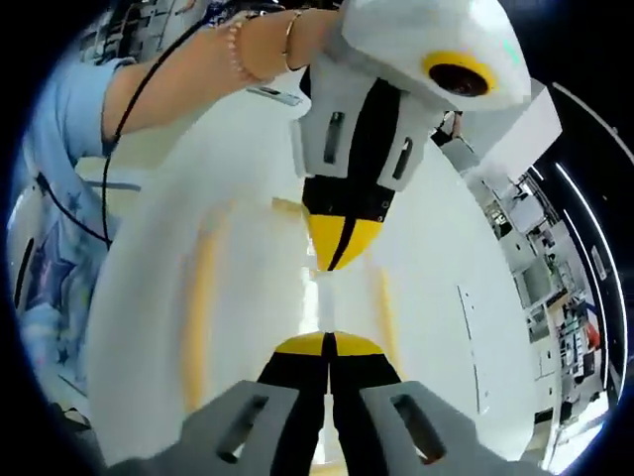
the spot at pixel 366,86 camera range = 80 mm
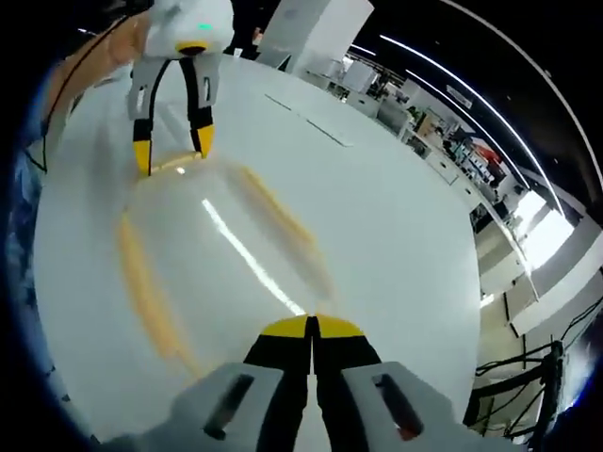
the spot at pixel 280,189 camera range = 230 mm
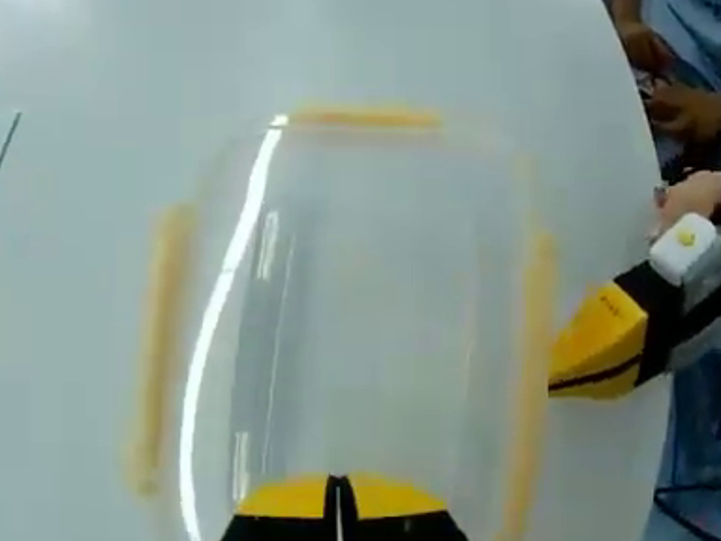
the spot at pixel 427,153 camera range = 229 mm
